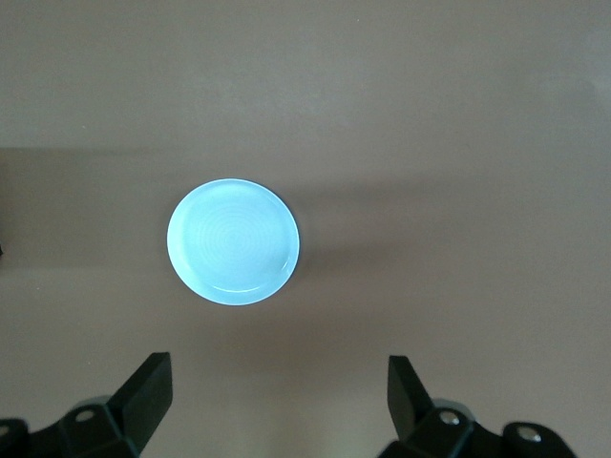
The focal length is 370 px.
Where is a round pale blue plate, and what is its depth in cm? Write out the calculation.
Pixel: (232, 229)
Edge pixels: (186, 195), (279, 288)
Apparent size = √((279 - 186)² + (288 - 195)²) = 132 px
Actual size ≈ 18.7 cm
Depth = focal length × actual size / apparent size = 370 × 18.7 / 132 = 52.4 cm
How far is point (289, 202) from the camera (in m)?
0.529
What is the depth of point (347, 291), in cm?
56.0
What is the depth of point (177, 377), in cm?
58.7
